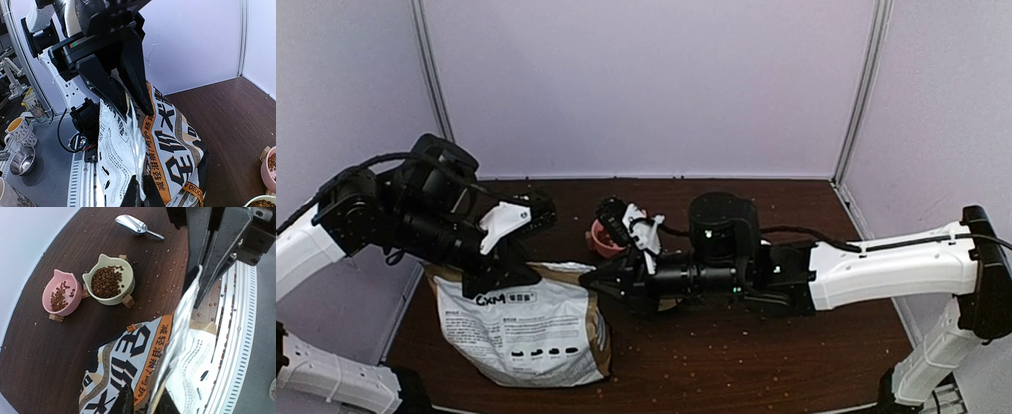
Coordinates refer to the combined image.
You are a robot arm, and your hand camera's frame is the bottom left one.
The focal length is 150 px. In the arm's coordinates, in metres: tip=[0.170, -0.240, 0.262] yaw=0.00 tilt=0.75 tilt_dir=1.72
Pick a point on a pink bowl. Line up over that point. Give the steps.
Pink bowl: pixel (48, 293)
Where the gripper would land: (157, 369)
Offset right in the image ~ -0.325 m
Offset up in the image ~ 0.205 m
Image right, in the arm's axes = (cos(yaw), sin(yaw)) = (cos(0.00), sin(0.00)) = (1.000, 0.000)
Image up, in the arm's axes = (-sin(yaw), cos(yaw)) = (0.000, 1.000)
Move = offset right * image right + offset up * image up = -0.325 * (1.000, 0.000) + 0.205 * (0.000, 1.000) = (-0.325, 0.205) m
Target = tip + move = (0.170, -0.240) + (-0.325, 0.205) = (-0.155, -0.035) m
Length of the move = sqrt((-0.325)**2 + 0.205**2) = 0.384 m
Lined up before the move (within 0.02 m)? 0.384 >= 0.02, so no
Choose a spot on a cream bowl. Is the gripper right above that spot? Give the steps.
Cream bowl: pixel (129, 284)
Where the gripper would land: (157, 369)
Offset right in the image ~ -0.059 m
Offset up in the image ~ 0.199 m
Image right, in the arm's axes = (cos(yaw), sin(yaw)) = (cos(0.00), sin(0.00)) = (1.000, 0.000)
Image up, in the arm's axes = (-sin(yaw), cos(yaw)) = (0.000, 1.000)
Move = offset right * image right + offset up * image up = -0.059 * (1.000, 0.000) + 0.199 * (0.000, 1.000) = (-0.059, 0.199) m
Target = tip + move = (0.170, -0.240) + (-0.059, 0.199) = (0.111, -0.041) m
Length of the move = sqrt((-0.059)**2 + 0.199**2) = 0.208 m
Lined up (within 0.02 m)? 0.208 >= 0.02, so no
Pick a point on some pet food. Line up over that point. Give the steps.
Pet food: pixel (106, 281)
Where the gripper would land: (157, 369)
Offset right in the image ~ -0.124 m
Offset up in the image ~ 0.219 m
Image right, in the arm's axes = (cos(yaw), sin(yaw)) = (cos(0.00), sin(0.00)) = (1.000, 0.000)
Image up, in the arm's axes = (-sin(yaw), cos(yaw)) = (0.000, 1.000)
Move = offset right * image right + offset up * image up = -0.124 * (1.000, 0.000) + 0.219 * (0.000, 1.000) = (-0.124, 0.219) m
Target = tip + move = (0.170, -0.240) + (-0.124, 0.219) = (0.046, -0.021) m
Length of the move = sqrt((-0.124)**2 + 0.219**2) = 0.252 m
Lined up before the move (within 0.02 m)? 0.252 >= 0.02, so no
